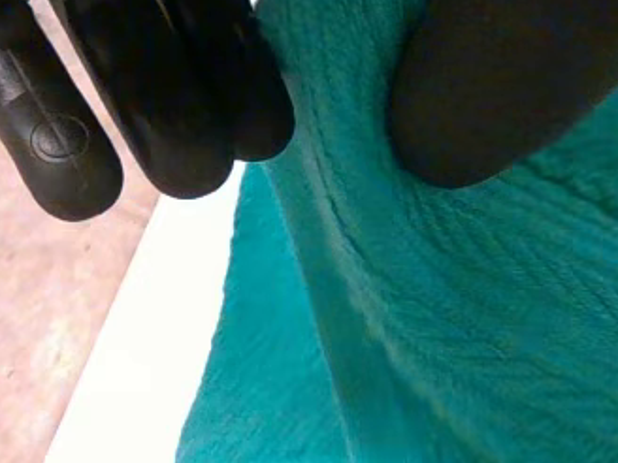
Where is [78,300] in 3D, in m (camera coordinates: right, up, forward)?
(-0.179, -0.053, 0.568)

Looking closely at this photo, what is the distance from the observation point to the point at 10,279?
0.54 metres

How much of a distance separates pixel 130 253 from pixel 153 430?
189 millimetres

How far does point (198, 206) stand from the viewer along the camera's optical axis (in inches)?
21.37

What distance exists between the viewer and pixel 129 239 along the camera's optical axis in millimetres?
594

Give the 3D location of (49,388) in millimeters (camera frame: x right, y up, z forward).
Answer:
(-195, -118, 552)

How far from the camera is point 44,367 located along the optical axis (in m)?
0.55

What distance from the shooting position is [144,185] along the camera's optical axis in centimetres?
60.5

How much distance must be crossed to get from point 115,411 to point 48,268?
13.3 centimetres

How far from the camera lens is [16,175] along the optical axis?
0.55 meters

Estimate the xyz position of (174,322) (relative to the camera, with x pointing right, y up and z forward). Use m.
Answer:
(-0.089, -0.060, 0.488)

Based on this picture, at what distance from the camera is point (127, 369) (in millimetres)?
510

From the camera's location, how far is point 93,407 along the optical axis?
0.52 m

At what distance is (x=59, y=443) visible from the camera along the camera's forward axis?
0.54 m
